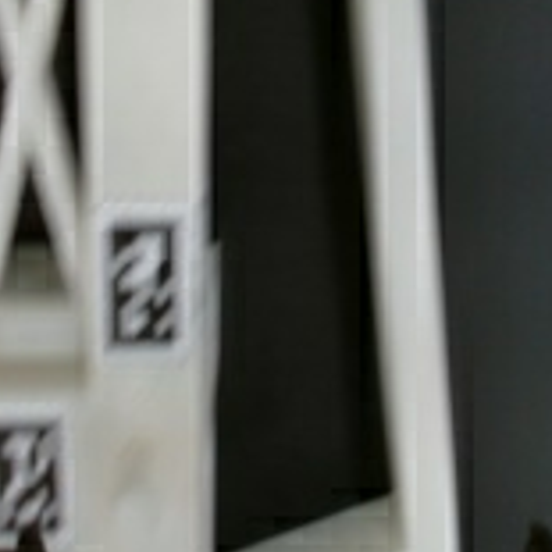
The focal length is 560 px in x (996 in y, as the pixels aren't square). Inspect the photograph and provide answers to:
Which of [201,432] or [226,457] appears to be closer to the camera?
[201,432]

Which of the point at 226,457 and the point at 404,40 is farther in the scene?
the point at 226,457

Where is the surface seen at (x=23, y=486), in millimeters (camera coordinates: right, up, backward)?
(-75, -35, -165)

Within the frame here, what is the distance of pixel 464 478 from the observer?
28.0 centimetres

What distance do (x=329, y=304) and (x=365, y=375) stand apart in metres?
0.027

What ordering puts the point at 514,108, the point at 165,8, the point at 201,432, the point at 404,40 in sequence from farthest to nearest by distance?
the point at 514,108
the point at 404,40
the point at 201,432
the point at 165,8

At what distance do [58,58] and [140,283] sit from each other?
0.111 metres

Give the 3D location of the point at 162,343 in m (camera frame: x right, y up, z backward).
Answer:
(-0.033, -0.011, -0.160)

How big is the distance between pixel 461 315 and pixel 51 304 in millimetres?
184

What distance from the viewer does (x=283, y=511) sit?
277 mm

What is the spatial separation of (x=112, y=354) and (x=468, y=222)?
17.0cm

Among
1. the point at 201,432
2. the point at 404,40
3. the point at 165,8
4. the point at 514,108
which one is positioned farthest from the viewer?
the point at 514,108

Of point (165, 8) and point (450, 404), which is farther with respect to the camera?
point (450, 404)

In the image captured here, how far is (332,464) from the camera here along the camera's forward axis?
0.900 feet

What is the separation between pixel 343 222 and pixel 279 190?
0.030 metres

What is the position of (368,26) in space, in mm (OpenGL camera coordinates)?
(36, 54, -219)

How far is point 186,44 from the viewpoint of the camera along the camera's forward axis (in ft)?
0.493

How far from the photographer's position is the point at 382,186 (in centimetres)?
22.8

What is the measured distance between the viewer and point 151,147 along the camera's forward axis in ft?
0.503

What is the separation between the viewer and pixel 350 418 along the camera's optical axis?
0.271 metres

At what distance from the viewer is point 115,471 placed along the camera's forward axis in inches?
6.49

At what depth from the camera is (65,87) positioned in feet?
0.785

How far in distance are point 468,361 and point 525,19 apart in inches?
3.52
